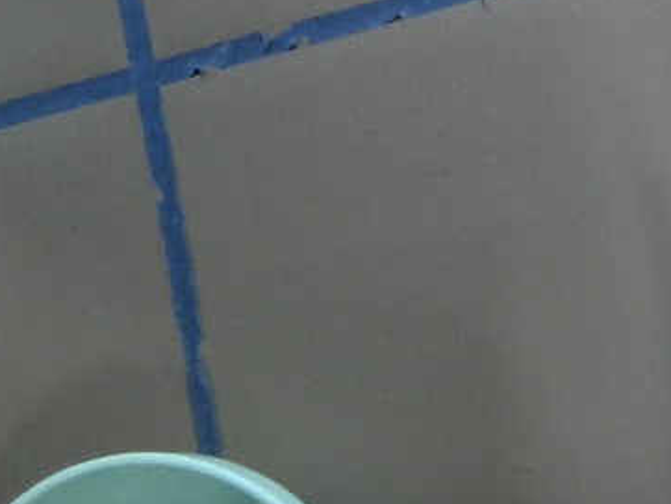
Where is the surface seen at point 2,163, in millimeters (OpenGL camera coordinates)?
(-126, 34, -341)

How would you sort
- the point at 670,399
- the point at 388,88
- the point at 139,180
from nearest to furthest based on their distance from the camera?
the point at 670,399
the point at 388,88
the point at 139,180

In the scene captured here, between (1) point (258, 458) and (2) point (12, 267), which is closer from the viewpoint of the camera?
(1) point (258, 458)

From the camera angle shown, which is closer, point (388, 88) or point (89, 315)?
point (388, 88)

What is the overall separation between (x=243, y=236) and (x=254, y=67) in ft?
0.205

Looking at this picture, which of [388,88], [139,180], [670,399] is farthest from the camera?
[139,180]

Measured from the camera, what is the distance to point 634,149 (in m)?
0.285

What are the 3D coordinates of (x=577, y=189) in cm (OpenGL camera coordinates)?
(8.4, 2.1, -29.0)

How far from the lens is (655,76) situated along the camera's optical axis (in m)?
0.284

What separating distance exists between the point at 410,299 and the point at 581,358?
6.2cm

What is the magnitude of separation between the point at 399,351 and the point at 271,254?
58 millimetres

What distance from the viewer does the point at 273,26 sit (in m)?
0.316

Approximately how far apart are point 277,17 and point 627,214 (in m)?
0.146

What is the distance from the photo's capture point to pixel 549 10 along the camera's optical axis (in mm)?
293

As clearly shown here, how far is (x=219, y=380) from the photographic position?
12.56 inches

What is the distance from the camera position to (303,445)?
0.311m

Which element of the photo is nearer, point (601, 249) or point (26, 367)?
point (601, 249)

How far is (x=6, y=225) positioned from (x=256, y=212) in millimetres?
98

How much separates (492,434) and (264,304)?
0.092m

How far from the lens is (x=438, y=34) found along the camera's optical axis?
11.88 inches

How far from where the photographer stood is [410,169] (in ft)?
0.996

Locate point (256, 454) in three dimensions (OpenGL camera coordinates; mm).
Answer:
(-27, -71, -315)

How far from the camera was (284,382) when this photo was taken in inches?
12.33
